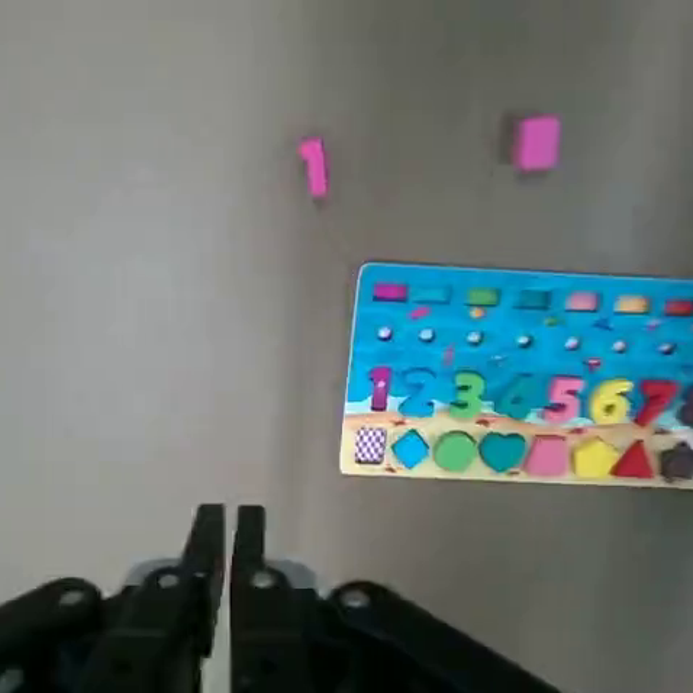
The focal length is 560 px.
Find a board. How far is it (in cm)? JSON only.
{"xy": [490, 374], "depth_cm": 44.2}
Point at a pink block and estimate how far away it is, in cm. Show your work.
Position in the image: (540, 134)
Endpoints: (537, 118), (537, 170)
Apparent size = 170 - 118 = 52 px
Physical size ≈ 3.4 cm
Distance = focal length · physical size / apparent size = 560 · 3.4 / 52 = 36.6 cm
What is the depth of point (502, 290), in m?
0.42
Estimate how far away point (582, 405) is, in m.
0.45
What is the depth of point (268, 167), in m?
0.39
